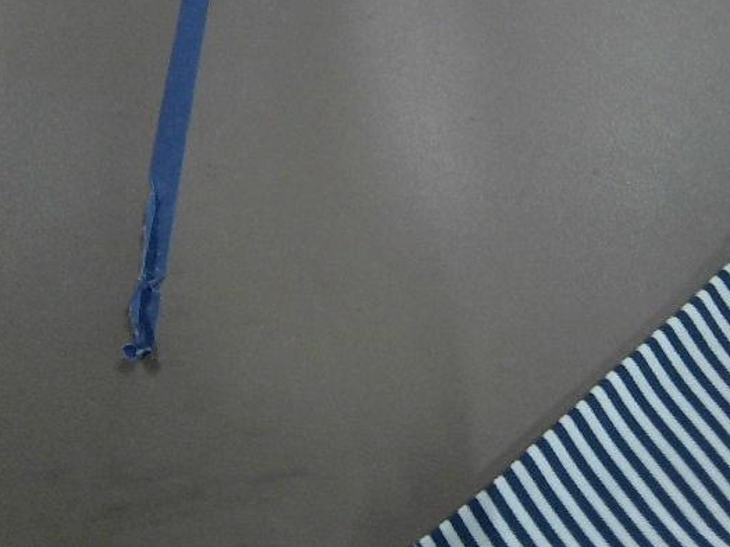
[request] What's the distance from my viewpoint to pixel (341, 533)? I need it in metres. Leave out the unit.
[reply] 0.172
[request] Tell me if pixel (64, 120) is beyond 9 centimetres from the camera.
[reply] Yes
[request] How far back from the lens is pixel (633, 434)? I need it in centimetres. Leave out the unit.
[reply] 17.8
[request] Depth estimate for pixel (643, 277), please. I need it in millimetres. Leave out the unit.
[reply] 197
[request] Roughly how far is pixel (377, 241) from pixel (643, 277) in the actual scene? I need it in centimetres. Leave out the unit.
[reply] 8.1
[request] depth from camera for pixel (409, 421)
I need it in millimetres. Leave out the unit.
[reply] 182
